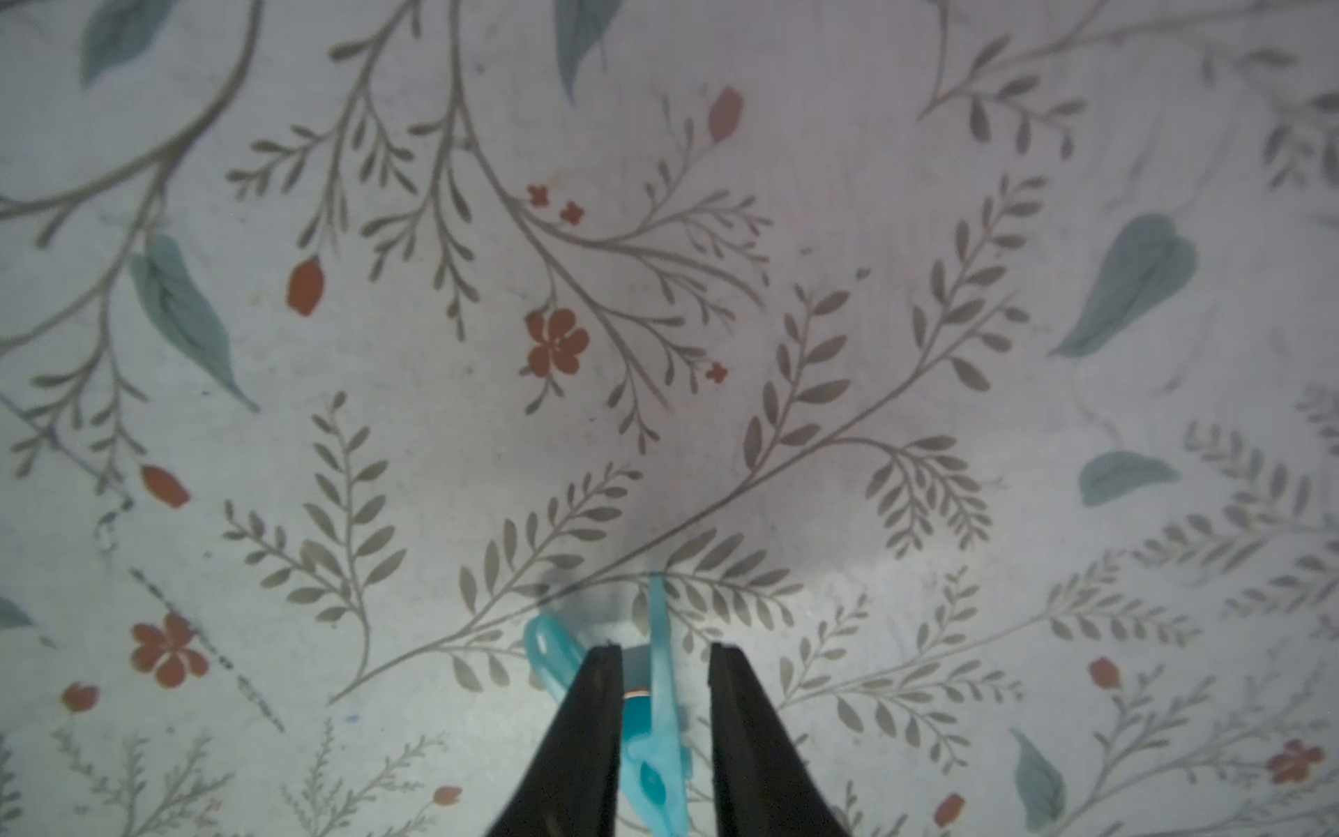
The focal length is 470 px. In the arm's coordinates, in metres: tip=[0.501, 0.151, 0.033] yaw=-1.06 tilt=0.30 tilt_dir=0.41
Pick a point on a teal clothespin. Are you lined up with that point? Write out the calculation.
Teal clothespin: pixel (657, 762)
Spot straight below the gripper: (666, 651)
Gap right in the picture ≈ -0.002 m
Gap up in the picture ≈ -0.020 m
Picture right, in the arm's axes = (cos(yaw), sin(yaw)) = (cos(-1.06), sin(-1.06)) = (0.489, -0.872)
Picture up, in the arm's axes = (-sin(yaw), cos(yaw)) = (0.872, 0.489)
Move = gap right × picture right + gap up × picture up = -0.002 × (0.489, -0.872) + (-0.020) × (0.872, 0.489) = (-0.018, -0.008) m
New position = tip + move = (0.501, 0.151) + (-0.018, -0.008) = (0.483, 0.143) m
Length of the move = √((-0.018)² + (-0.008)²) = 0.01970 m
Lined up (within 0.02 m)? 0.01970 < 0.02, so yes
